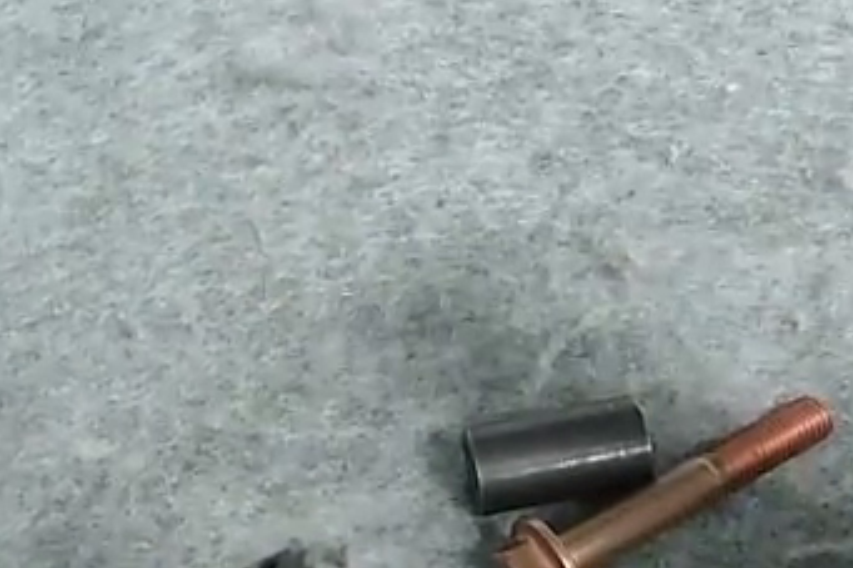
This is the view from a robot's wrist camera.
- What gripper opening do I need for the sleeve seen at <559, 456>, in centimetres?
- 1.7 centimetres
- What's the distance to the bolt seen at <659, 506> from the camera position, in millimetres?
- 203 millimetres
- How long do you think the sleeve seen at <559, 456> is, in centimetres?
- 3.4 centimetres
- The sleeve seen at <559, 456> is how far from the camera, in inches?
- 8.1 inches
